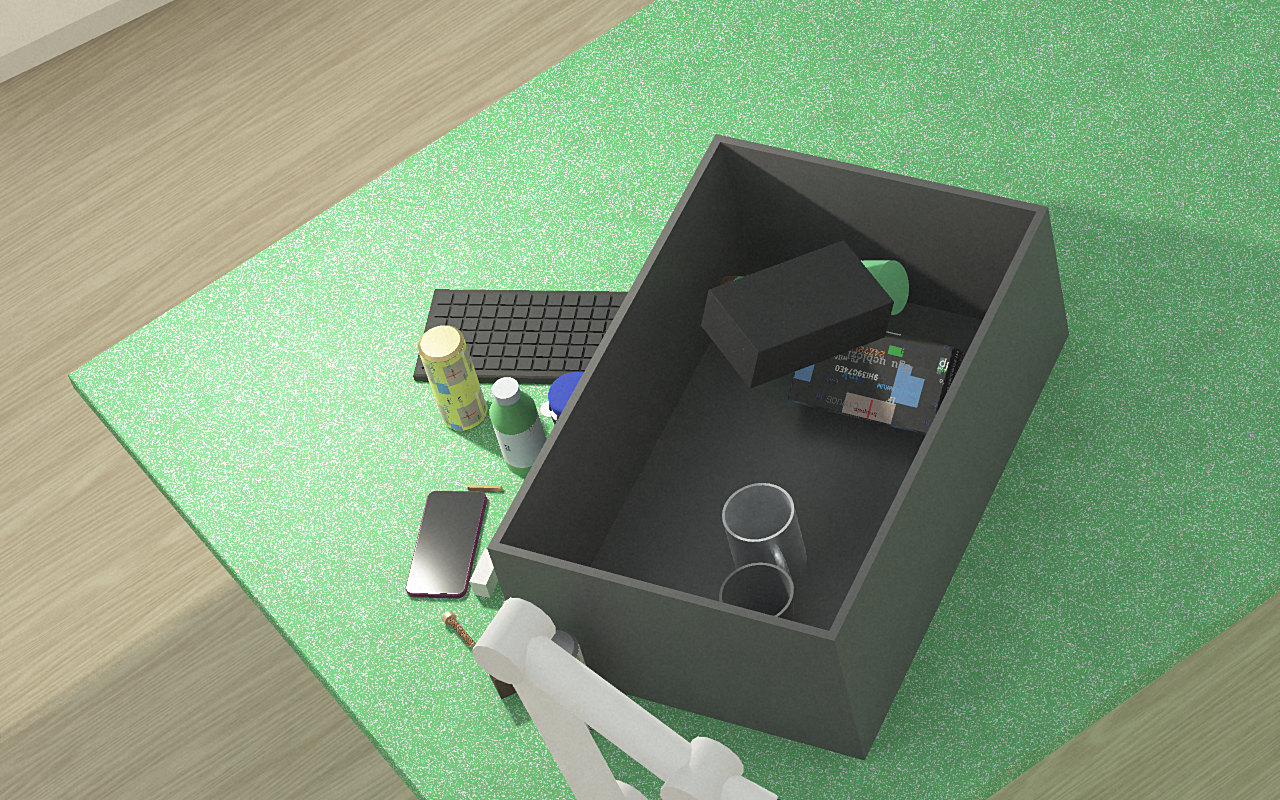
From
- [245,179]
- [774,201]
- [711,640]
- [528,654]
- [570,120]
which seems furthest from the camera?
[245,179]

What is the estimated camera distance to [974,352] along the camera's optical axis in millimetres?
4567

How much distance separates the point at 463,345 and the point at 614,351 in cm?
21.9

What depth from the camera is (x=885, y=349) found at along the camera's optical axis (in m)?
4.775

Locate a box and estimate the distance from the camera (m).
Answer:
(797, 314), 4.615 m

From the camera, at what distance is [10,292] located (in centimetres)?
625.8

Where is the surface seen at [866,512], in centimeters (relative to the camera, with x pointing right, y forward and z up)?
(24.9, 473.5, -12.4)

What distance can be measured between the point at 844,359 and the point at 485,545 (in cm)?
45.1

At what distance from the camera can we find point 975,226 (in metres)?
4.742

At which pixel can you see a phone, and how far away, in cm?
(446, 544), 480.8 cm

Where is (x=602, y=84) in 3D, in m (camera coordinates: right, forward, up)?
(-0.045, 5.214, 0.382)

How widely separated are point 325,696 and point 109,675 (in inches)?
12.20

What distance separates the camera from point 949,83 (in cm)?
511.2

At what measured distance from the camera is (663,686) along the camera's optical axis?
4597 mm

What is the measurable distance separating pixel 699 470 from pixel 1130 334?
1.661 feet

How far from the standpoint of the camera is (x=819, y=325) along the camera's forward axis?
15.122ft

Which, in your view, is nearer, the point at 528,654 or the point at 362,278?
the point at 528,654

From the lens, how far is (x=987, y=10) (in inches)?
203.72

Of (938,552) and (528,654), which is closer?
(528,654)
